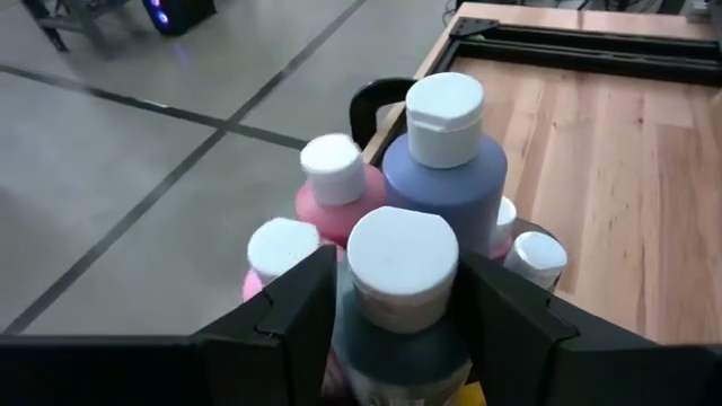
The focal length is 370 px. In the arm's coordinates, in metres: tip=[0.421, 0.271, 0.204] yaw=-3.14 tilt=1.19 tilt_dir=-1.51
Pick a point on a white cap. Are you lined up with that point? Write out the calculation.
White cap: pixel (403, 254)
Spot straight below the gripper: (397, 269)
Offset right in the picture ≈ 0.002 m
Offset up in the picture ≈ -0.008 m (measured parallel to the ground, though from here the point appears above the landing spot)
Picture right, in the arm's axes = (cos(yaw), sin(yaw)) = (cos(-3.14), sin(-3.14)) = (-1.000, -0.002)
Picture up, in the arm's axes = (-sin(yaw), cos(yaw)) = (0.002, -1.000)
Move = offset right · picture right + offset up · picture up = 0.002 · (-1.000, -0.002) + (-0.008) · (0.002, -1.000) = (-0.002, 0.008) m
New position = tip + move = (0.421, 0.271) + (-0.002, 0.008) = (0.419, 0.279) m
Length of the move = √((-0.002)² + 0.008²) = 0.008 m
Lined up (within 0.02 m)? 0.008 < 0.02, so yes
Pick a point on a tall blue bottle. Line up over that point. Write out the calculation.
Tall blue bottle: pixel (443, 169)
Spot straight below the gripper: (397, 269)
Offset right in the picture ≈ 0.020 m
Offset up in the picture ≈ 0.042 m
Picture right, in the arm's axes = (cos(yaw), sin(yaw)) = (cos(-3.14), sin(-3.14)) = (-1.000, -0.002)
Picture up, in the arm's axes = (-sin(yaw), cos(yaw)) = (0.002, -1.000)
Move = offset right · picture right + offset up · picture up = 0.020 · (-1.000, -0.002) + 0.042 · (0.002, -1.000) = (-0.020, -0.042) m
New position = tip + move = (0.421, 0.271) + (-0.020, -0.042) = (0.401, 0.229) m
Length of the move = √((-0.020)² + (-0.042)²) = 0.047 m
Lined up already (within 0.02 m)? 0.047 ≥ 0.02, so no
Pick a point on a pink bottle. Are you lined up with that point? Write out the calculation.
Pink bottle: pixel (333, 185)
Spot straight below the gripper: (397, 269)
Offset right in the picture ≈ -0.025 m
Offset up in the picture ≈ 0.055 m
Picture right, in the arm's axes = (cos(yaw), sin(yaw)) = (cos(-3.14), sin(-3.14)) = (-1.000, -0.002)
Picture up, in the arm's axes = (-sin(yaw), cos(yaw)) = (0.002, -1.000)
Move = offset right · picture right + offset up · picture up = -0.025 · (-1.000, -0.002) + 0.055 · (0.002, -1.000) = (0.025, -0.055) m
New position = tip + move = (0.421, 0.271) + (0.025, -0.055) = (0.446, 0.216) m
Length of the move = √(0.025² + (-0.055)²) = 0.060 m
Lined up (within 0.02 m)? 0.060 ≥ 0.02, so no
